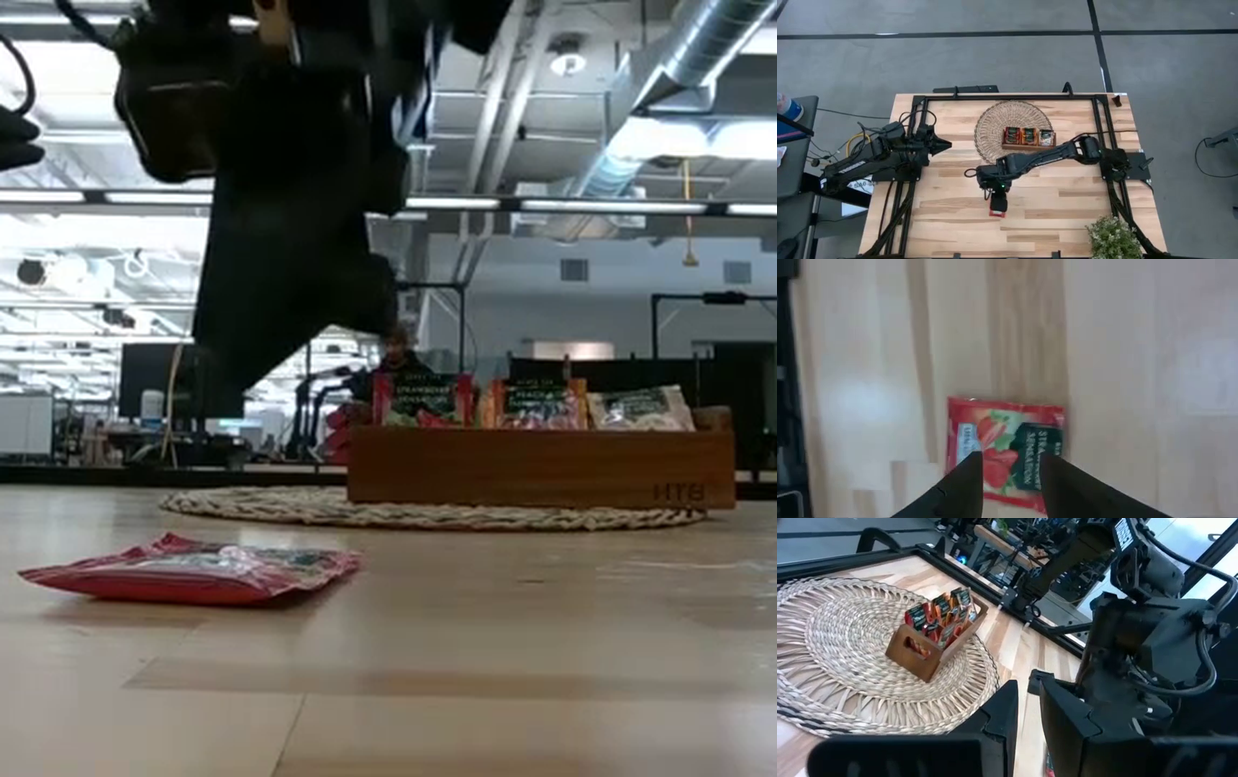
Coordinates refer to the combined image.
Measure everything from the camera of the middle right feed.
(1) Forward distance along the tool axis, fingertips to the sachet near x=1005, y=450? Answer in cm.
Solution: ~5.0 cm.
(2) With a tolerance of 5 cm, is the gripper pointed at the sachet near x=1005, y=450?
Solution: Yep.
